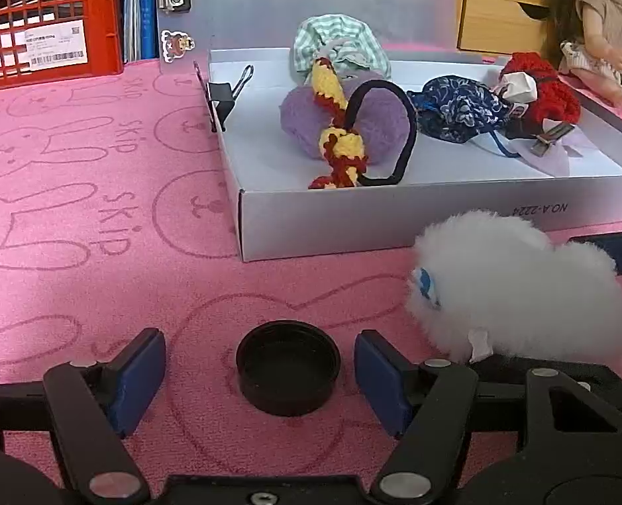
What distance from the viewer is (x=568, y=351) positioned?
0.142m

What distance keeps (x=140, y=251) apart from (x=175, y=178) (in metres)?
0.066

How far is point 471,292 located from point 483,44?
1.591 ft

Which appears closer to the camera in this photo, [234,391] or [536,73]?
[234,391]

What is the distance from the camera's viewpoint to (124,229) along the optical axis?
22.4 cm

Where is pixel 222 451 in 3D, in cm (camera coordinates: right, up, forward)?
(-2.5, -6.1, 14.0)

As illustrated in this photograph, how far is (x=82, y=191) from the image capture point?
24.7cm

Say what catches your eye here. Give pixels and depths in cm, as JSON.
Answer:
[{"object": "pink cloth", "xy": [0, 216], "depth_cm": 22.3}]

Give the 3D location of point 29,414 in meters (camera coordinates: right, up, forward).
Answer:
(-0.055, -0.034, 0.084)

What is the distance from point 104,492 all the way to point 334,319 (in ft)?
0.447

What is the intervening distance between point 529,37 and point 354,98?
1.406ft

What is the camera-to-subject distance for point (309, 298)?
7.71 inches

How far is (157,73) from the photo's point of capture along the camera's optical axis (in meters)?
0.422

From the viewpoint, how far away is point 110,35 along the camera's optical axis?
40.0 centimetres

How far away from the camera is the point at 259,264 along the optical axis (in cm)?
21.0

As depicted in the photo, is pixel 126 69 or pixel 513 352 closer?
pixel 513 352

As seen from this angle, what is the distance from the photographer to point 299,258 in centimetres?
21.5
